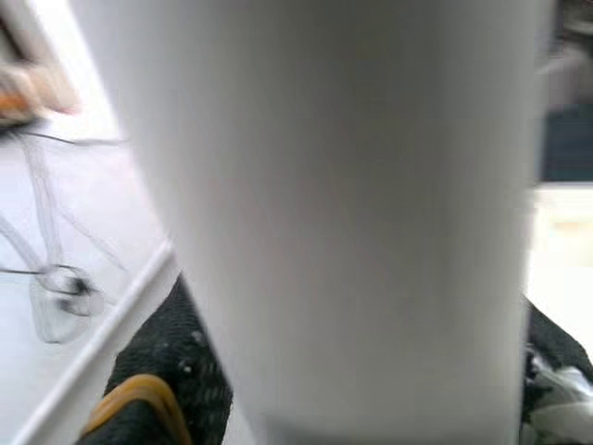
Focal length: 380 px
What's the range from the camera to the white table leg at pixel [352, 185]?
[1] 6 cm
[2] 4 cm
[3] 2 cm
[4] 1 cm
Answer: [1] 6 cm
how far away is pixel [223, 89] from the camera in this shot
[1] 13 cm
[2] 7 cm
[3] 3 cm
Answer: [2] 7 cm
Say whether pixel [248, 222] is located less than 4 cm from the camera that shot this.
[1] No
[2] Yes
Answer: [1] No
